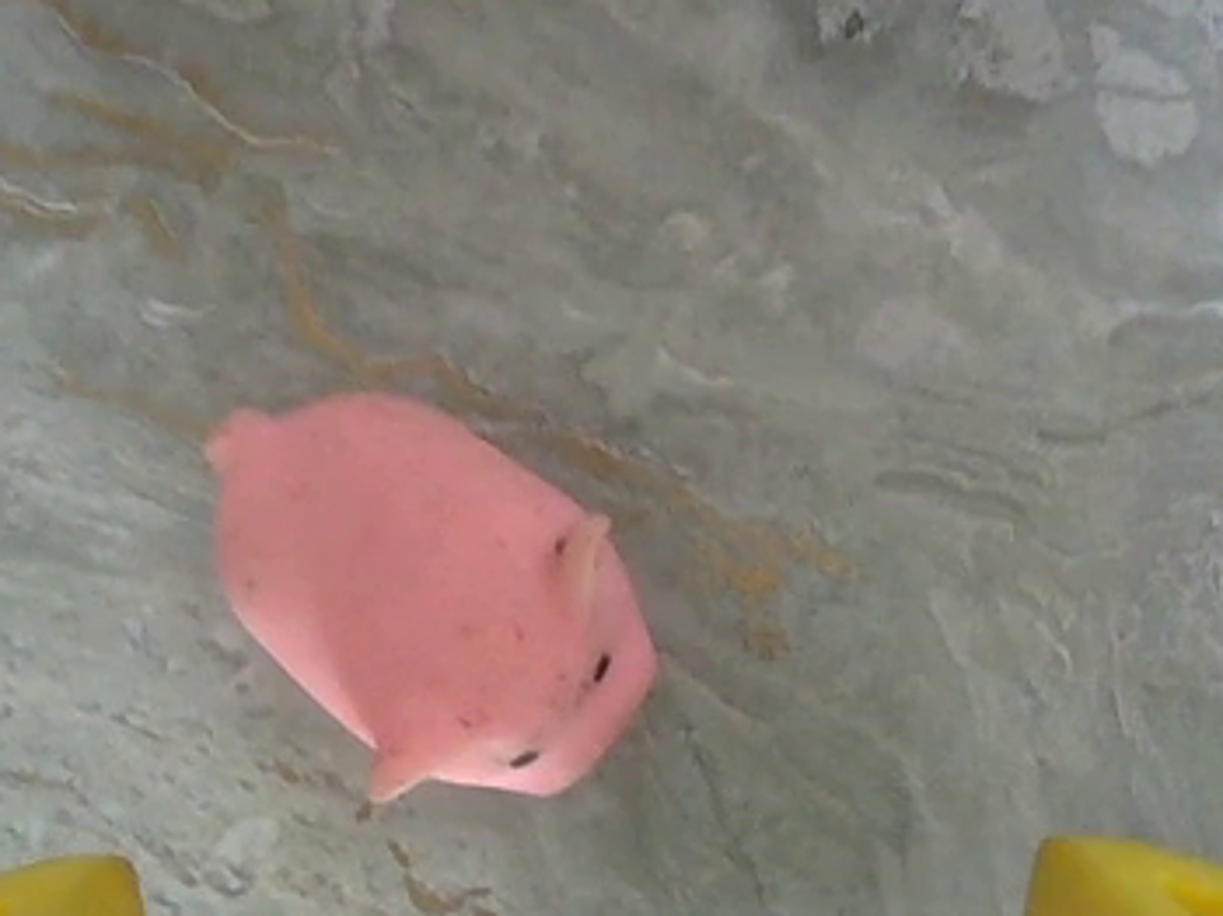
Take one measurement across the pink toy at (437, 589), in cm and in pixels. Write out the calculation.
Actual span ≈ 4.6 cm
Endpoints: (305, 409), (576, 778)
Span in the image = √((576 - 305)² + (778 - 409)²) = 458 px
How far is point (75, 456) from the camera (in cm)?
15.2
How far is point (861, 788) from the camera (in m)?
0.151
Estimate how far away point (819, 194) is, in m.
0.155
